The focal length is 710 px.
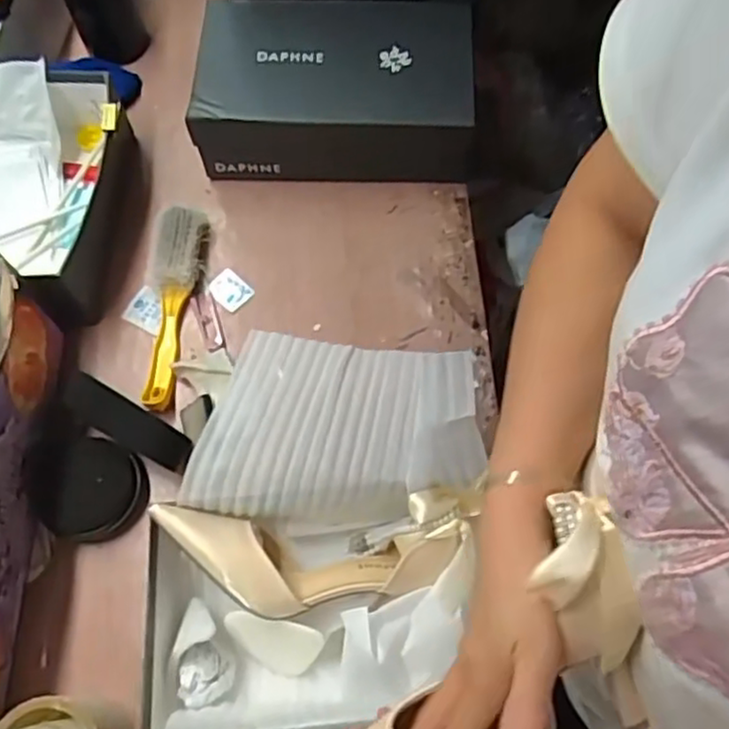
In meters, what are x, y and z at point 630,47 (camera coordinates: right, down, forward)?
(0.119, -0.142, 0.319)

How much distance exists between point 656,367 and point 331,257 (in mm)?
514

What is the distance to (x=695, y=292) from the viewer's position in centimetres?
27.2

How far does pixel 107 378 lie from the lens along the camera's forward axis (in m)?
0.732

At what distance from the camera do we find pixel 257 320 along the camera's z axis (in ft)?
2.413

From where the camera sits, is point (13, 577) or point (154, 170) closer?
point (13, 577)

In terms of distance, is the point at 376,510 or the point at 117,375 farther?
the point at 117,375

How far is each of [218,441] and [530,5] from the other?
79.7cm

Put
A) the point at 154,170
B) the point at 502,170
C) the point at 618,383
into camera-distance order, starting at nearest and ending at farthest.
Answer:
the point at 618,383 < the point at 154,170 < the point at 502,170

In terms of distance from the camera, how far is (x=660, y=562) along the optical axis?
30.9 cm

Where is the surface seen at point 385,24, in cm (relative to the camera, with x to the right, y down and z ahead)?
(2.3, -37.3, 78.0)

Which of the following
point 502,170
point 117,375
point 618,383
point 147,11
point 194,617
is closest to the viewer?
point 618,383

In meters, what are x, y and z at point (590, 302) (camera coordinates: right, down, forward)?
(0.124, -0.034, 0.391)

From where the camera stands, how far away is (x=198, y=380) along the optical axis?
69.7 centimetres

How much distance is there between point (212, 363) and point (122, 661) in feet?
0.926

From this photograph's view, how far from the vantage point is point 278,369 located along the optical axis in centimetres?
61.7

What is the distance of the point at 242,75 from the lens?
2.471 feet

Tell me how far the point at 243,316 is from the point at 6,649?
0.367 m

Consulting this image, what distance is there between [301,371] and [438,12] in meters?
0.449

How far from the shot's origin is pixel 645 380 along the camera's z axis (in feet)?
0.969

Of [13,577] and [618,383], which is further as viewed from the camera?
[13,577]

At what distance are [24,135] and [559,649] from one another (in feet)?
2.409

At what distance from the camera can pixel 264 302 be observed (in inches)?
29.54
